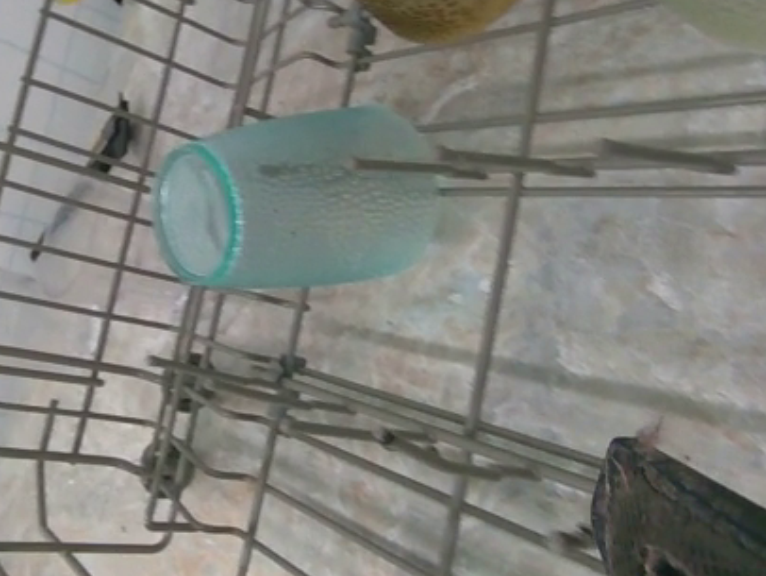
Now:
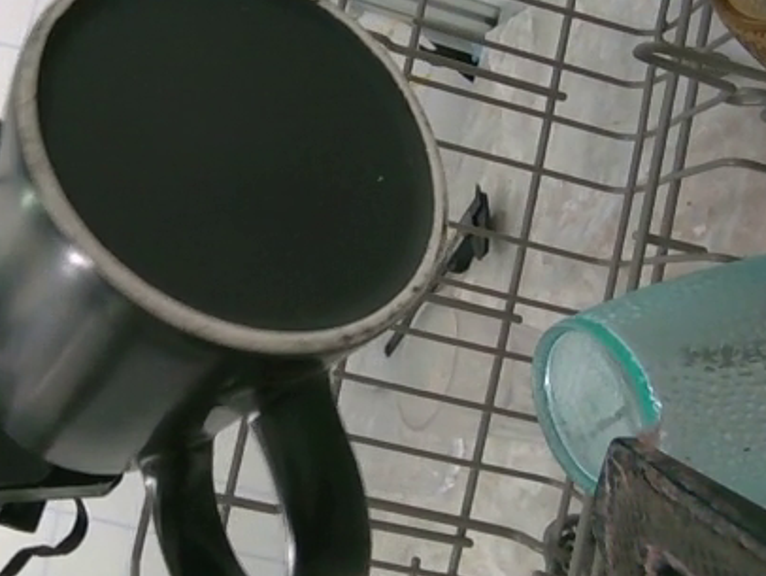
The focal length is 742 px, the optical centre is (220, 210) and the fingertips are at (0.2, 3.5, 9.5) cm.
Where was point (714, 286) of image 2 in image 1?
[285, 125]
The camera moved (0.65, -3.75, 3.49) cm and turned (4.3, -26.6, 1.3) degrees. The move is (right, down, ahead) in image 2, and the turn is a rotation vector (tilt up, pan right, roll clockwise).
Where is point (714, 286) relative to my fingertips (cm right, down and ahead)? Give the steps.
In image 1: (285, 125)
Lens distortion: small
Without the rotation = (285, 125) rotated by (-4.3, 26.6, -1.3) degrees = (673, 167)
Parallax in y = 167 - 286 = -119 px
Pixels from centre = 167 - 210 = -43 px
Depth = (focal length * move down - pixels from centre * move ahead) / parallax = (742 * (-3.75) - (-43) * 3.49) / (-119) = (-2782.5 - (-150.07)) / (-119) = -2632.43 / (-119) = 22.1 cm
Right of the camera ~ 14.9 cm
Down from the camera ~ 2.3 cm
Offset = (right, down, depth) - fingertips = (14.9, 2.3, 22.1) - (0.2, 3.5, 9.5) = (14.7, -1.2, 12.6) cm
If I closed now, would that point be between the fingertips? no
